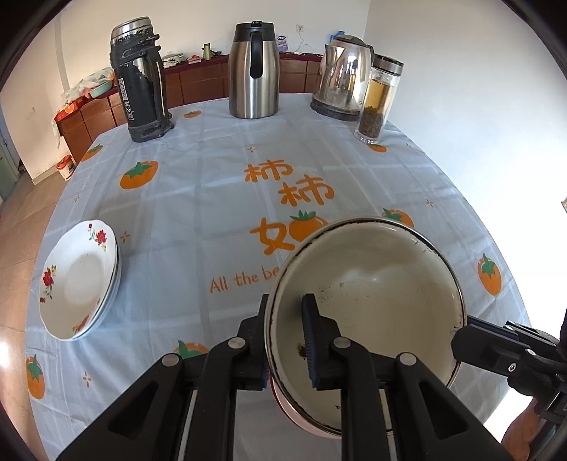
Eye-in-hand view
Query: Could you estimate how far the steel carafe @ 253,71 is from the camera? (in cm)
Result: About 34.6 cm
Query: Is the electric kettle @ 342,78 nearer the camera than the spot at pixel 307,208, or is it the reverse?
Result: The spot at pixel 307,208
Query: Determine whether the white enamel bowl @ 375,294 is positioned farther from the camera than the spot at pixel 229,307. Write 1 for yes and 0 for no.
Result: 0
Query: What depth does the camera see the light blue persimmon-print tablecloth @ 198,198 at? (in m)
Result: About 0.312 m
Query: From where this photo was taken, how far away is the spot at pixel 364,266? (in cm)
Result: About 12.9 cm
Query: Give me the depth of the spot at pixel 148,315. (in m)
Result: About 0.209 m
